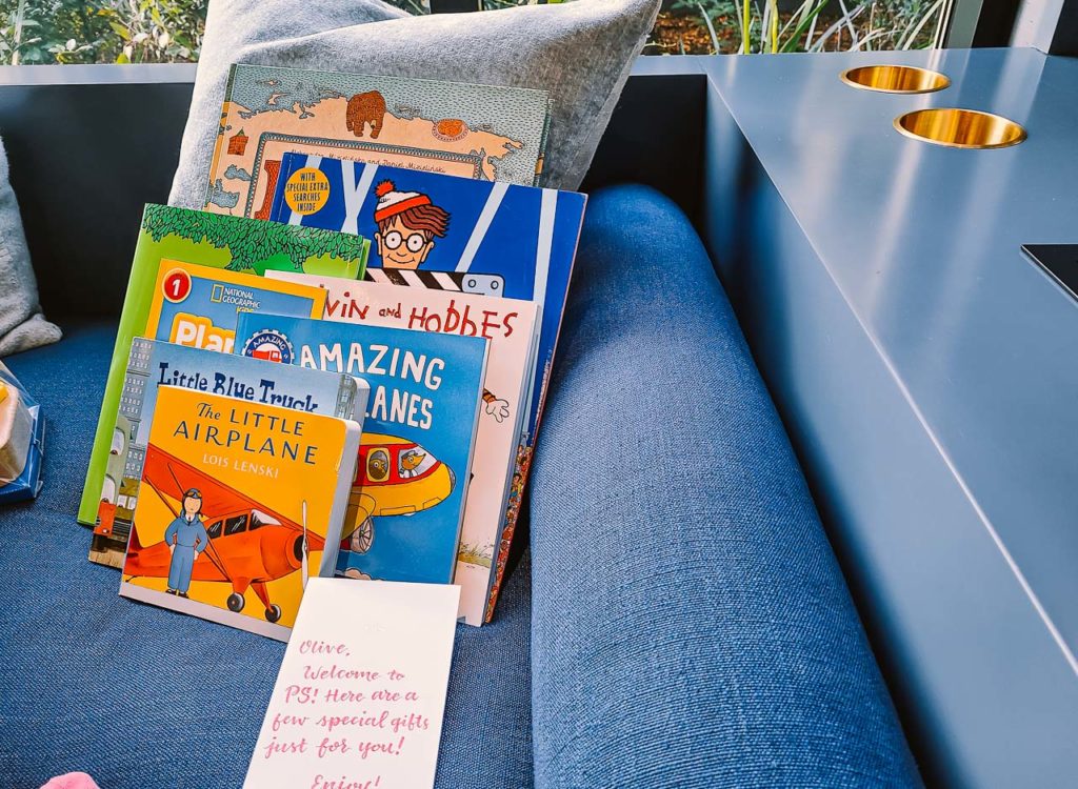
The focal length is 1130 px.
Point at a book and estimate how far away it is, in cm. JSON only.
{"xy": [455, 250], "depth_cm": 86.4}
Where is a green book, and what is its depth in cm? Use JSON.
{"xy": [234, 267], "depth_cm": 88.4}
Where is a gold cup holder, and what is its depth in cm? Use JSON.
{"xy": [959, 128], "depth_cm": 89.8}
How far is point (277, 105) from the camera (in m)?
0.914
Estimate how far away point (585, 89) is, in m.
0.874
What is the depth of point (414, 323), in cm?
84.0
